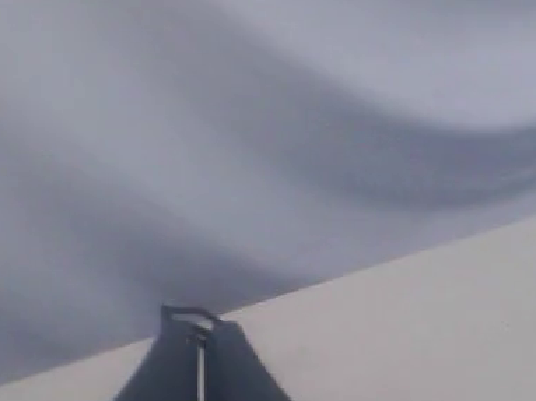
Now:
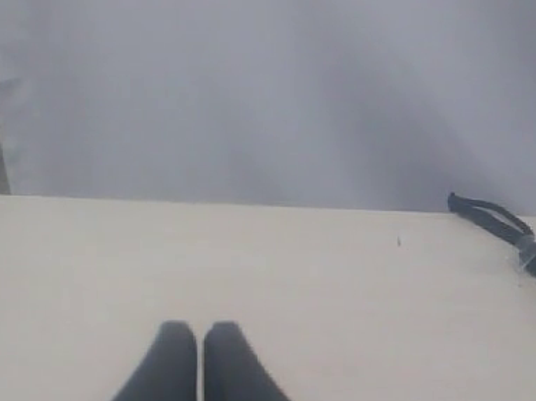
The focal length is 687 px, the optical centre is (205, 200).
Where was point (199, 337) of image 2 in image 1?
moved
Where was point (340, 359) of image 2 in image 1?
out of view
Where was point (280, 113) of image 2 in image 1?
out of view
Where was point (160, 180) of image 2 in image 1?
out of view
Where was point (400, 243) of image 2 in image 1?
hidden
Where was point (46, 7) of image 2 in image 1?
out of view
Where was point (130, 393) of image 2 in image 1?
on the gripper
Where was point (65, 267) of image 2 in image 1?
out of view
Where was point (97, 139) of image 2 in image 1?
out of view
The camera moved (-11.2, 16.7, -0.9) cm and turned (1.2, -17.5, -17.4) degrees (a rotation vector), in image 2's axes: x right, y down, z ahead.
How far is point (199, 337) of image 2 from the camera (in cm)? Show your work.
Same point in image 1: it moved, so can't triangulate
Depth by eye ~ 10.7 cm
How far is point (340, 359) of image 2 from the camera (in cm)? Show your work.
Same point in image 1: out of view, so can't triangulate
Depth by eye ~ 49.1 cm
